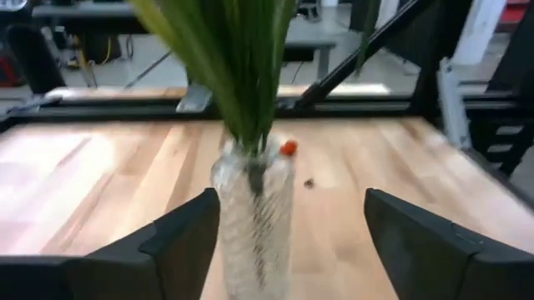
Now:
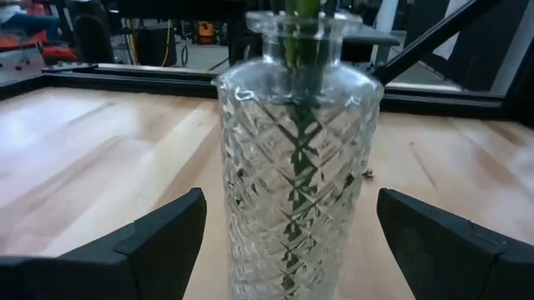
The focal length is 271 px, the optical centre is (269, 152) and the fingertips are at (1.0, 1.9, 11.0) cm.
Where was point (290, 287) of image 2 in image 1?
[260, 275]
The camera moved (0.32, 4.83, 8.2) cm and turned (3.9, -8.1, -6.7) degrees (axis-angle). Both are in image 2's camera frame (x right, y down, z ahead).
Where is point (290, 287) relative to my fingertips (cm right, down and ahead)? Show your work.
Match in image 1: (260, 275)
Lens distortion: small
Without the rotation = (260, 275) rotated by (-3.9, 8.1, 6.7) degrees = (283, 298)
Disparity in y = 298 − 287 = 11 px
Pixels from centre = 298 − 152 = 146 px
Depth = (focal length × move down − pixels from centre × move ahead) / disparity = (271 × 4.83 − 146 × 8.2) / 11 = (1308.93 − 1197.2) / 11 = 111.73 / 11 = 10.2 cm
Right of the camera = (x − centre x) × depth / focal length = (290 − 269) × 10.2 / 271 = 0.8 cm
Down from the camera = (y − centre y) × depth / focal length = (287 − 152) × 10.2 / 271 = 5.1 cm
From the fingertips = (right, down, depth) − fingertips = (0.8, 5.1, 10.2) − (1.0, 1.9, 11.0) = (-0.2, 3.2, -0.8) cm
If I closed now, would that point be between the fingertips? no
